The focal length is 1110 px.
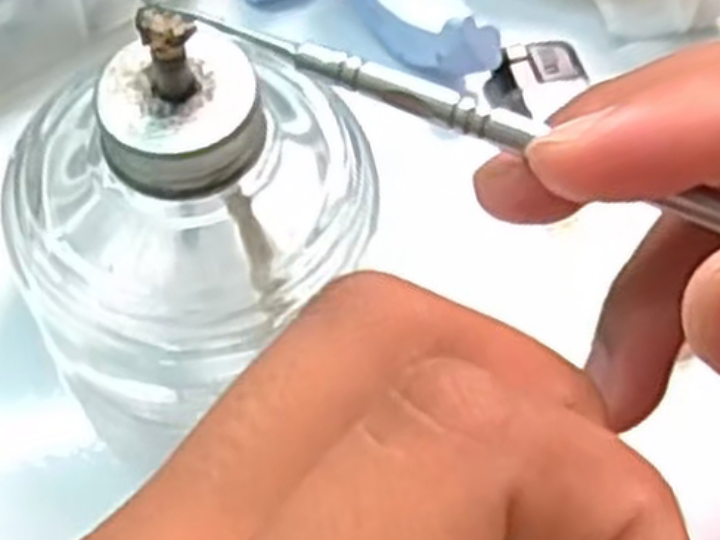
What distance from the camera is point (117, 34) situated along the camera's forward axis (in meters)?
0.284

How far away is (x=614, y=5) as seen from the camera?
0.286 metres

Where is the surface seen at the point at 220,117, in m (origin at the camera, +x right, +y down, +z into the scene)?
(-0.024, -0.027, 0.193)

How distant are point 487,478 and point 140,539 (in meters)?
0.039

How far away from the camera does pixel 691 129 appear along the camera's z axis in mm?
137

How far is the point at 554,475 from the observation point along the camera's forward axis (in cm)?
11.0

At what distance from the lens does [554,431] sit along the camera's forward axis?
11.1 cm

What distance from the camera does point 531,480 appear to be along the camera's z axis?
0.109m

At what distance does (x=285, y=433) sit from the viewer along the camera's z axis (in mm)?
123

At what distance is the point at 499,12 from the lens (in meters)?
0.292

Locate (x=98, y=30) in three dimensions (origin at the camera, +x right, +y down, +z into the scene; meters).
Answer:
(-0.067, -0.061, 0.281)

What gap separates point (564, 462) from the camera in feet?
0.362

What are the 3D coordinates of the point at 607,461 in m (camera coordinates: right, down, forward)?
(0.025, 0.019, 0.114)
